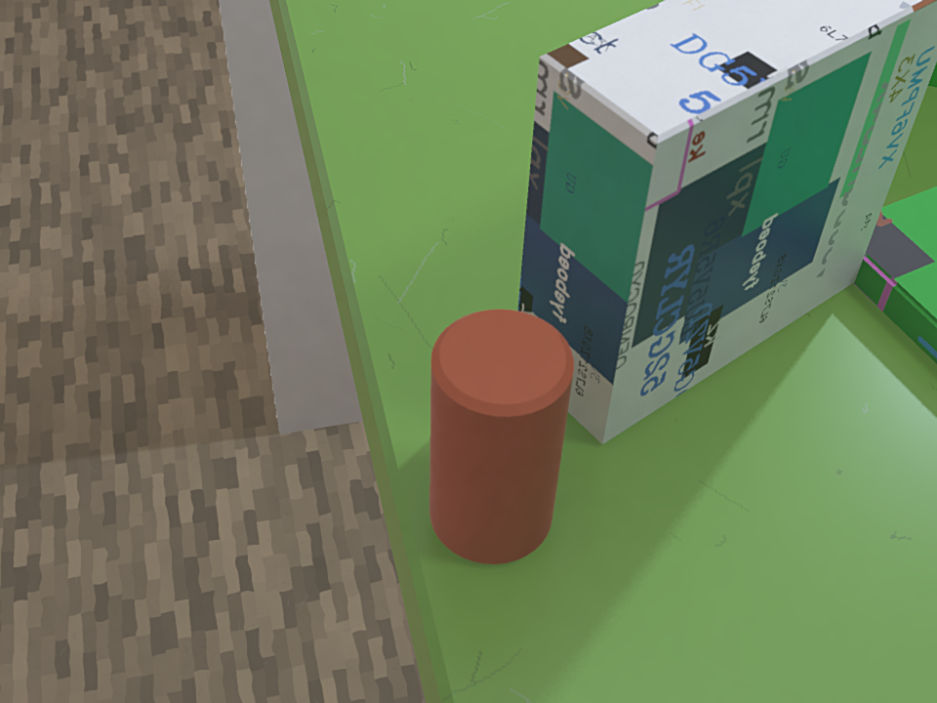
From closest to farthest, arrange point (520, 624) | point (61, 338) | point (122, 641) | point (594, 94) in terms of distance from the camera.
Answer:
point (594, 94)
point (520, 624)
point (122, 641)
point (61, 338)

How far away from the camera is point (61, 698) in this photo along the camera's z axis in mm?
952

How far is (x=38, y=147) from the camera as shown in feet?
4.577

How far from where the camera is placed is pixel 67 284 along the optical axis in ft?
4.106

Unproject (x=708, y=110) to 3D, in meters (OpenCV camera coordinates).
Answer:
(0.039, -0.039, 0.199)

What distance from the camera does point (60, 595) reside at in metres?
1.012

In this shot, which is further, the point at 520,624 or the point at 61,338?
the point at 61,338

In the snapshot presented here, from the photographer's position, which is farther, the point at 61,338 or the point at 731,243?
the point at 61,338

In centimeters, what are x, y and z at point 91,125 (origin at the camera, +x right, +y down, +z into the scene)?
(-44.0, -26.4, 142.5)

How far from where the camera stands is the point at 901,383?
0.879 ft

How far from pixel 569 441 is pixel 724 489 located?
0.108ft

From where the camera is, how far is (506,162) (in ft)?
1.031

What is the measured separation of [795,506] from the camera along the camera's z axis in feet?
0.804

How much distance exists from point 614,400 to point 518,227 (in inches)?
2.73

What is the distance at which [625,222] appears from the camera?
211 millimetres

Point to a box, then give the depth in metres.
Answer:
[710, 182], 0.213 metres

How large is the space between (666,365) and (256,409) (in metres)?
0.934
